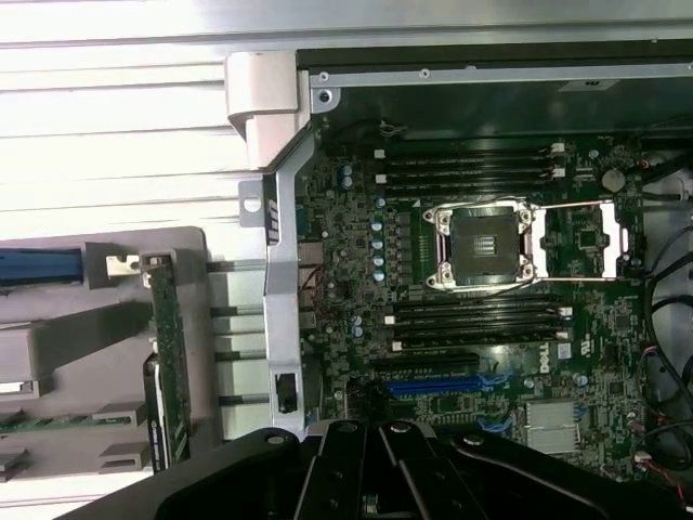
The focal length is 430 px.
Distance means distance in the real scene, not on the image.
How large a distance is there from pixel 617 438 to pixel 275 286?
349mm

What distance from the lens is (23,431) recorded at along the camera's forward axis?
345 millimetres

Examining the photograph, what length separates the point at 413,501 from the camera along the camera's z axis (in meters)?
0.076

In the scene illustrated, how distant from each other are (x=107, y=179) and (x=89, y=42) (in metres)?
0.120

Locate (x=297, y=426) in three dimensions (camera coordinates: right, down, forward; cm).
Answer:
(-2.4, 8.0, 21.2)

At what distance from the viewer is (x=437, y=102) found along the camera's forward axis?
0.819 feet

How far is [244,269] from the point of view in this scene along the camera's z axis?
0.377m

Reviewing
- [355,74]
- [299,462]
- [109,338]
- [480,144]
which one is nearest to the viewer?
[299,462]

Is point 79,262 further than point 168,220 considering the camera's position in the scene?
No

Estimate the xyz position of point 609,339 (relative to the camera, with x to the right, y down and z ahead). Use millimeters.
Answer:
(230, 65, 369)

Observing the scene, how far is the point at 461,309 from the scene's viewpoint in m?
0.363

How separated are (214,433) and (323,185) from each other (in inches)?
9.27

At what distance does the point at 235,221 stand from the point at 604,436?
0.376 metres

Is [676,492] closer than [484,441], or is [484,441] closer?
[484,441]

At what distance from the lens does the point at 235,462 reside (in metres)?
0.089

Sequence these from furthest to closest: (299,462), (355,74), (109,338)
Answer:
(109,338)
(355,74)
(299,462)

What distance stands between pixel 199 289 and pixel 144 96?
176 mm

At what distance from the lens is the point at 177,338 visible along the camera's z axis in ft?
1.096

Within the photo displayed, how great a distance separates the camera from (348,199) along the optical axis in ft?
1.176

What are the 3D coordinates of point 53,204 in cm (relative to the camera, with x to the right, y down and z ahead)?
(-25.7, -5.4, 37.2)

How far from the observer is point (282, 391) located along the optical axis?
0.212m

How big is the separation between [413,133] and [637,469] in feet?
1.162
